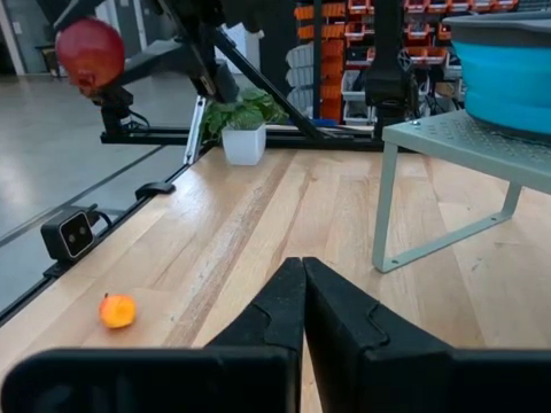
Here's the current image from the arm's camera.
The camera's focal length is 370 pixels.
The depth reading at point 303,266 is 97 mm.
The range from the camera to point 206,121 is 678 mm.
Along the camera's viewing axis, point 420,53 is 2159 mm out.
